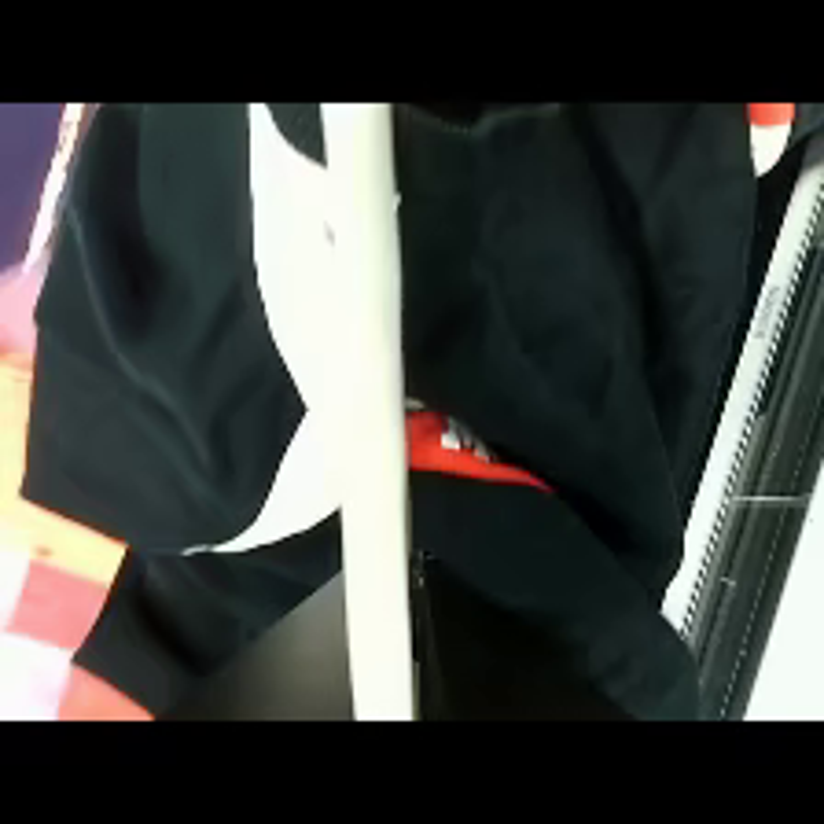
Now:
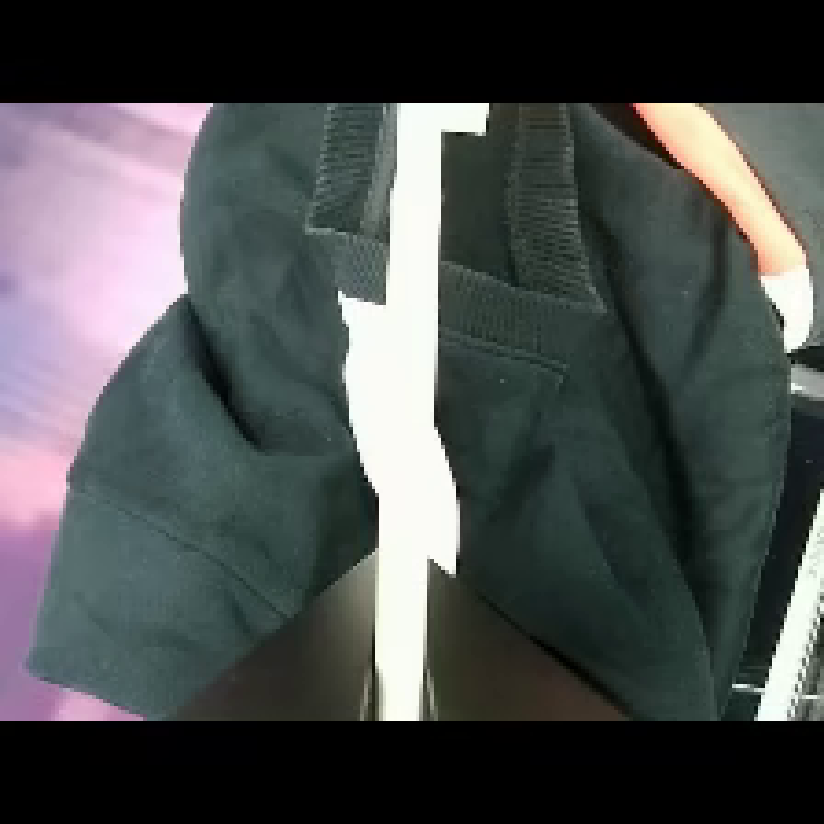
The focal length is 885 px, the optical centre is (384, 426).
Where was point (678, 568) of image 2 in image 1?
[630, 331]
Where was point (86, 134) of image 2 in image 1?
out of view
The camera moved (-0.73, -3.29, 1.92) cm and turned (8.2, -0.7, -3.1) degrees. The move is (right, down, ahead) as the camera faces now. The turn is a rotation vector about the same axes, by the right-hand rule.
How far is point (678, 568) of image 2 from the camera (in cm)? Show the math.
Match in image 1: (630, 331)
Lens distortion: small
Without the rotation = (630, 331) rotated by (-8.2, 0.7, 3.1) degrees = (642, 472)
Shift in y = 472 - 568 = -96 px
Pixels from centre = 472 - 426 = 46 px
Depth = (focal length * move down - pixels from centre * move ahead) / shift = (885 * (-3.29) - 46 * 1.92) / (-96) = (-2911.65 - 88.32) / (-96) = -2999.97 / (-96) = 31.2 cm
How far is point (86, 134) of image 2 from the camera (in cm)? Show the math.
Match in image 1: out of view, so can't triangulate
Estimated depth: about 40.2 cm
